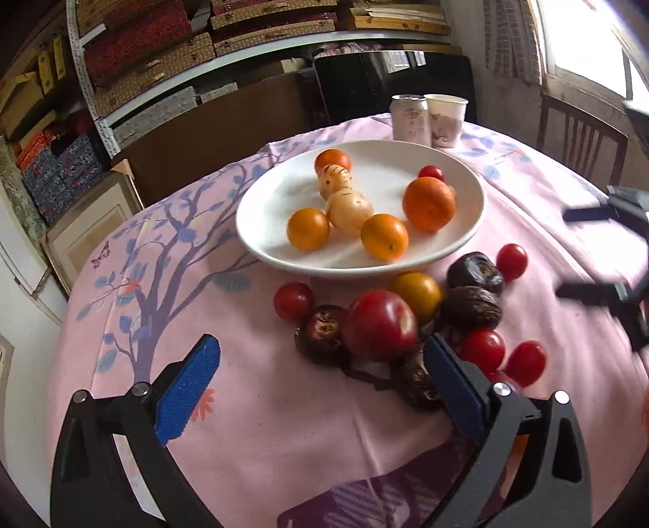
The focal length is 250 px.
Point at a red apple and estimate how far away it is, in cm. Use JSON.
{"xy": [379, 325], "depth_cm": 11.5}
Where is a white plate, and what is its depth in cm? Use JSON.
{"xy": [284, 195], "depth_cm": 29.4}
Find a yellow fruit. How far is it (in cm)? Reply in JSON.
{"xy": [418, 291], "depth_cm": 14.2}
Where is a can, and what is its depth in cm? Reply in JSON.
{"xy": [410, 120], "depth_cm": 30.8}
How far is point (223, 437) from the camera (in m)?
0.127
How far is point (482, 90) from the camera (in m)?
0.973
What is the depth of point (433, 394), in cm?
10.9
